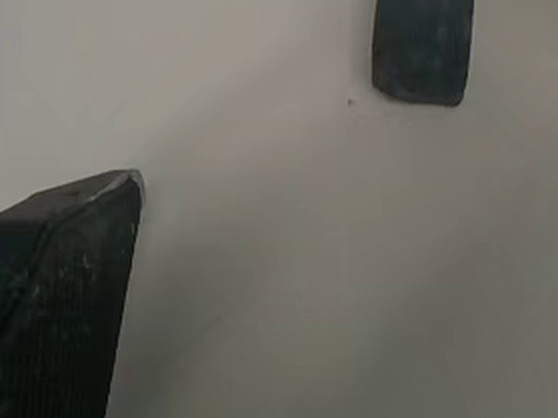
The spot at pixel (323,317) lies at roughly 10.1 centimetres from the camera.
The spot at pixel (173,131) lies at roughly 11.5 centimetres from the camera.
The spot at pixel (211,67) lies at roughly 11.9 centimetres from the camera.
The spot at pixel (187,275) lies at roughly 10.5 centimetres from the camera.
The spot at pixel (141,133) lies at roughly 11.5 centimetres from the camera.
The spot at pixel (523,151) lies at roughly 10.9 centimetres from the camera.
